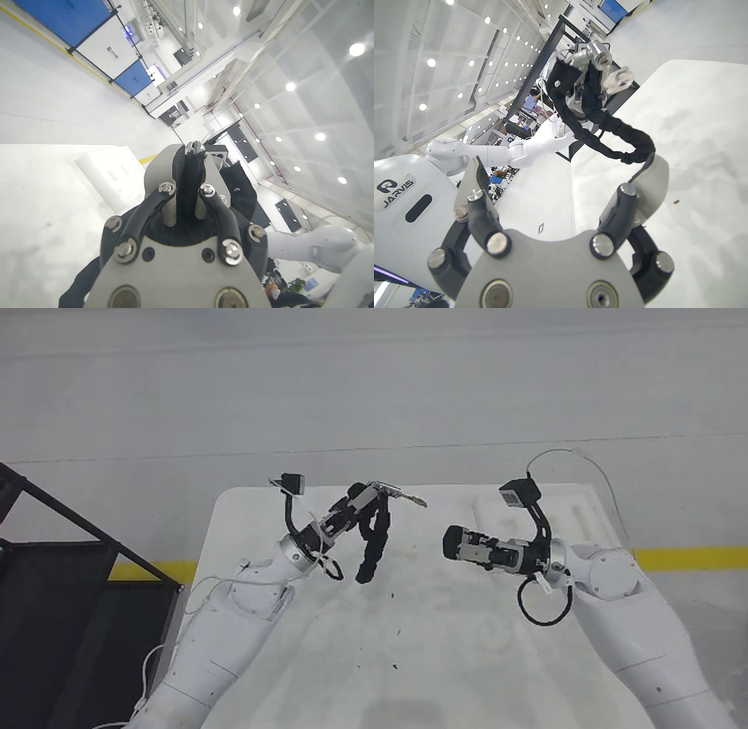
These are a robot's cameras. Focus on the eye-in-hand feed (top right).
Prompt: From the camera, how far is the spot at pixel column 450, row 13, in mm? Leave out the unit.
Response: 2844

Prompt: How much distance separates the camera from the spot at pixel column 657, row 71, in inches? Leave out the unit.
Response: 20.4

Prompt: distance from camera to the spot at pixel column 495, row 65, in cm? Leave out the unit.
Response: 533.0

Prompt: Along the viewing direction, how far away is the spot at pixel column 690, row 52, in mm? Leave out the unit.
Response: 1270

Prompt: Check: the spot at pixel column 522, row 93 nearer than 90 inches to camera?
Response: Yes.

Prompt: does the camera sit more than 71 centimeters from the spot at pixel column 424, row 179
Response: No.

